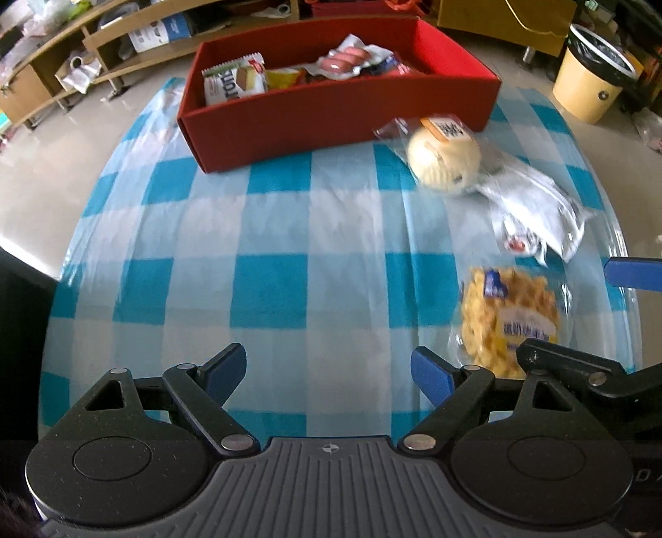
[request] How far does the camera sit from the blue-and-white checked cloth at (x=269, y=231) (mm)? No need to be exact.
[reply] 226
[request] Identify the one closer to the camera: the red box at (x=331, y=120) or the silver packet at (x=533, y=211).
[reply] silver packet
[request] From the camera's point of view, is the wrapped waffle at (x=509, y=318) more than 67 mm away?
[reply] Yes.
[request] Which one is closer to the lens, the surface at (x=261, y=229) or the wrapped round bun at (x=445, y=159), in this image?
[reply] wrapped round bun at (x=445, y=159)
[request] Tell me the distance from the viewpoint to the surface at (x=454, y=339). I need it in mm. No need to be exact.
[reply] 194
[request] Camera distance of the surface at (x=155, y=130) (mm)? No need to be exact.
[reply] 286
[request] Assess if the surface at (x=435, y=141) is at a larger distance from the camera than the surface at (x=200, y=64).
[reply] No.
